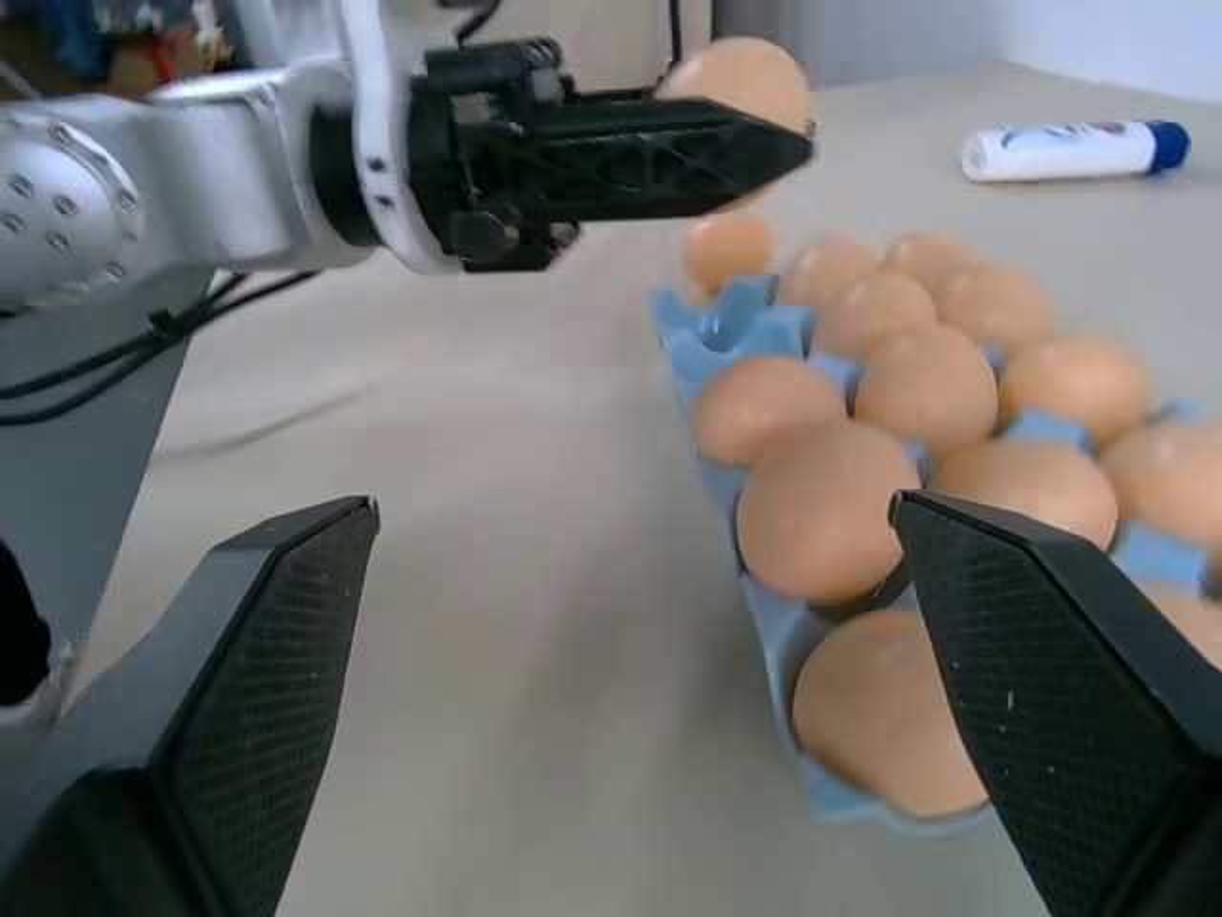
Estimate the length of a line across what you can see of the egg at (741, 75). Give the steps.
Real size: about 3.8 cm
Opposite edges: (685, 60), (810, 94)
Apparent size = sqrt((810 - 685)^2 + (94 - 60)^2) = 130 px
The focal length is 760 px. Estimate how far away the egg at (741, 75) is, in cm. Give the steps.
Distance = focal length * real size / apparent size = 760 * 3.8 / 130 = 22.2 cm
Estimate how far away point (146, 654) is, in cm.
6.3
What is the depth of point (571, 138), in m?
0.187
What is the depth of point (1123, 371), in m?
0.217
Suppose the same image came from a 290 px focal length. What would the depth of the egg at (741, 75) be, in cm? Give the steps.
Distance = focal length * real size / apparent size = 290 * 3.8 / 130 = 8.5 cm
